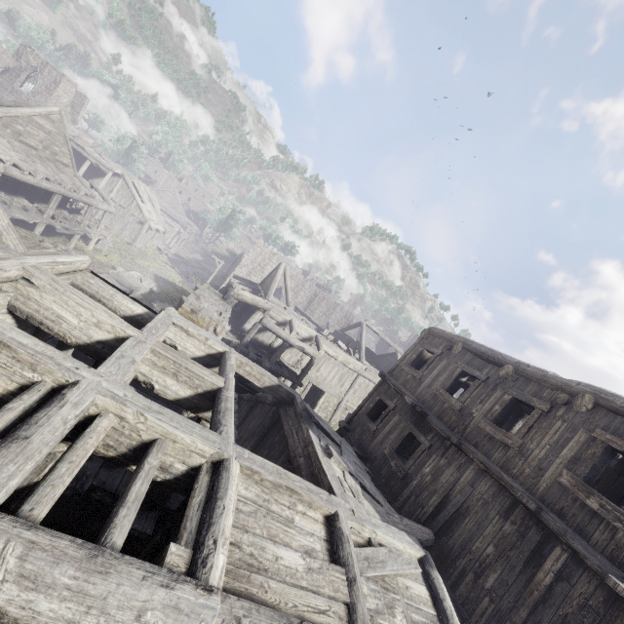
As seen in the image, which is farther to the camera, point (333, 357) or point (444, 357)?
point (333, 357)

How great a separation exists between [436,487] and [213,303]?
1284 cm

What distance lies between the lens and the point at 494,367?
387 inches

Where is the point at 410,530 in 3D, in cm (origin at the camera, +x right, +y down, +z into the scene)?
(231, 510, 727)

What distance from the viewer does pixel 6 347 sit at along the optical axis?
3723 mm

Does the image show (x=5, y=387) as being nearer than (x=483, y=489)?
Yes

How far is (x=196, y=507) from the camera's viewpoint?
3.93 m

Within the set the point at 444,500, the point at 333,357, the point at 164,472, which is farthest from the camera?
the point at 333,357

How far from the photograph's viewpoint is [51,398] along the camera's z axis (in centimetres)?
371

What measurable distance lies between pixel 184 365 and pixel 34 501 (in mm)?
3518

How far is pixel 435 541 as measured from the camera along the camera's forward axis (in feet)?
25.7

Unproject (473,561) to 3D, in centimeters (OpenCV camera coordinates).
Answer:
(361, 557, 698)

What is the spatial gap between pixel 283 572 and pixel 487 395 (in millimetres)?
7824

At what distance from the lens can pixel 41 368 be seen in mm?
3848

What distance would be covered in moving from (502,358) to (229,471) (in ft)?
29.1

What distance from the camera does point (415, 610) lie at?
16.1 ft

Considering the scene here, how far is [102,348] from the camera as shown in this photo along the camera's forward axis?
5.90 m

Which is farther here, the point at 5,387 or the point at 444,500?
the point at 444,500

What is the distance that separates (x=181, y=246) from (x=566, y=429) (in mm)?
55387

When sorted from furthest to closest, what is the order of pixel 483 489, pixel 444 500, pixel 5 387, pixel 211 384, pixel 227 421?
pixel 444 500, pixel 483 489, pixel 211 384, pixel 227 421, pixel 5 387

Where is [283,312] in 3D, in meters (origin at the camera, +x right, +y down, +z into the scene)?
(-2.06, 0.03, 22.39)

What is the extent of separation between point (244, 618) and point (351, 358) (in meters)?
21.7

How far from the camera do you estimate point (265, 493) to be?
187 inches
